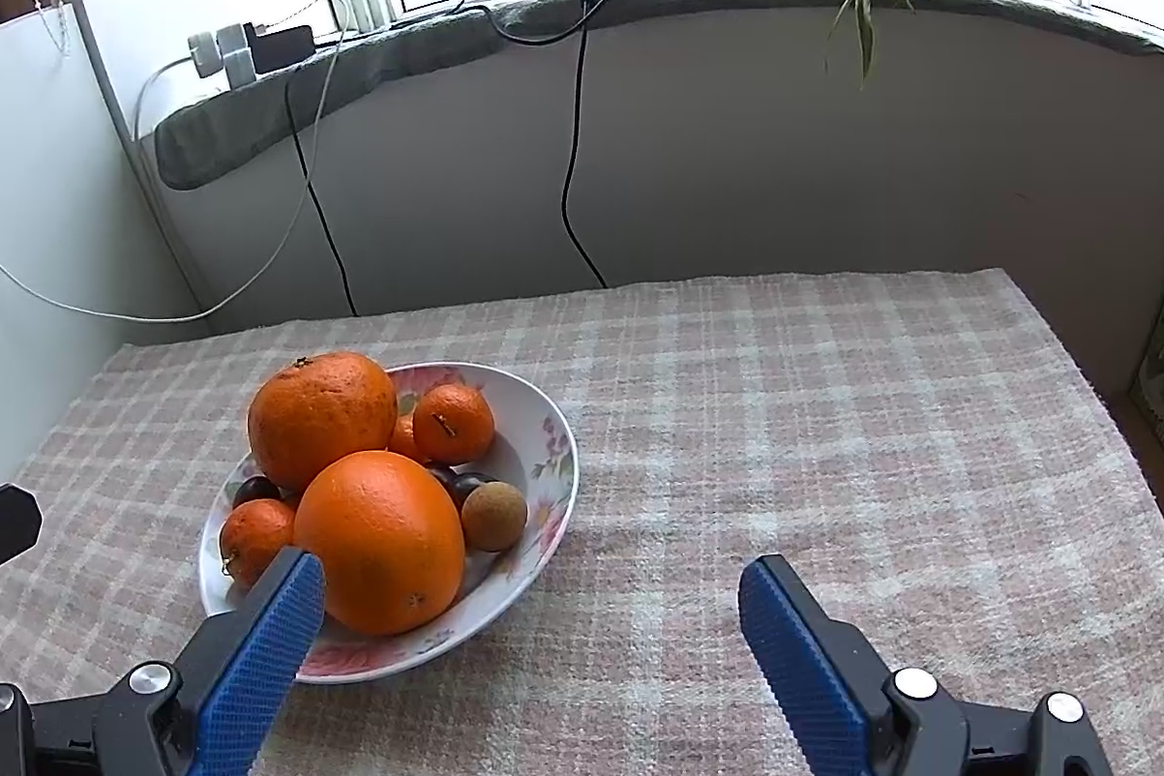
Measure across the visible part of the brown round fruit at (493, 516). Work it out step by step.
Physical size ≈ 2.7 cm
Edge pixels: (493, 482), (493, 553)
Size in the image = 553 − 482 = 71 px
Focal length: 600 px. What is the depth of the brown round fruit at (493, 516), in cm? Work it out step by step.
Distance = focal length × physical size ÷ size in the image = 600 × 2.7 ÷ 71 = 22.8 cm
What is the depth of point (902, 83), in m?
0.35
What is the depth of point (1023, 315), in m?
0.27
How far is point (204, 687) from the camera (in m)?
0.07
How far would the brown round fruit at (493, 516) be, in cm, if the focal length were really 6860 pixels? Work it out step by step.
Distance = focal length × physical size ÷ size in the image = 6860 × 2.7 ÷ 71 = 260.9 cm
